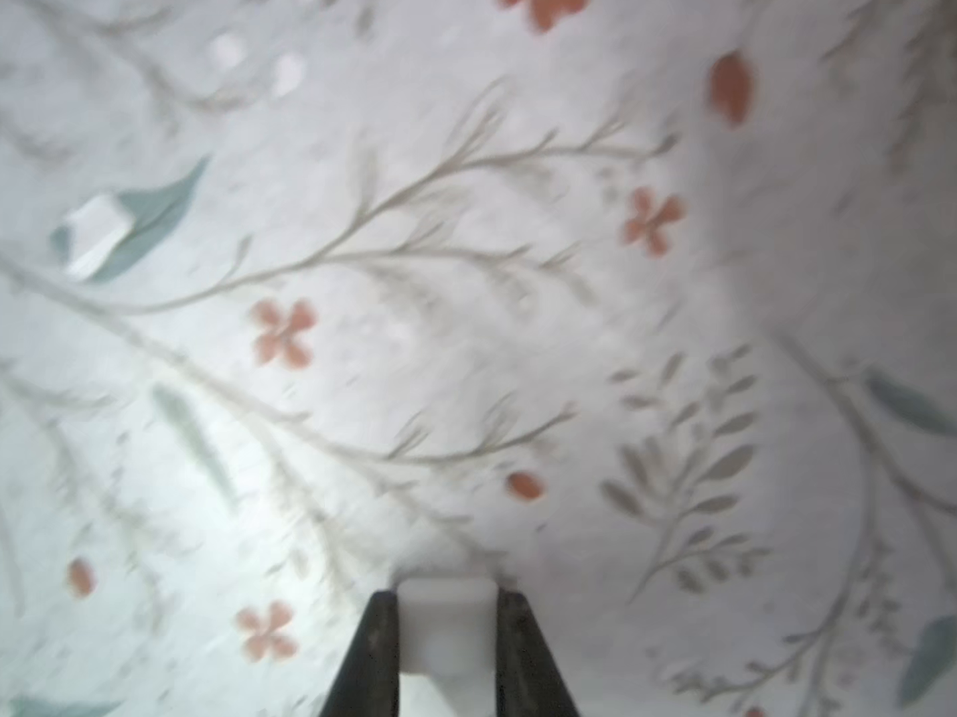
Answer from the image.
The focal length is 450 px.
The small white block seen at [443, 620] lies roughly 0.002 m from the fingertips.
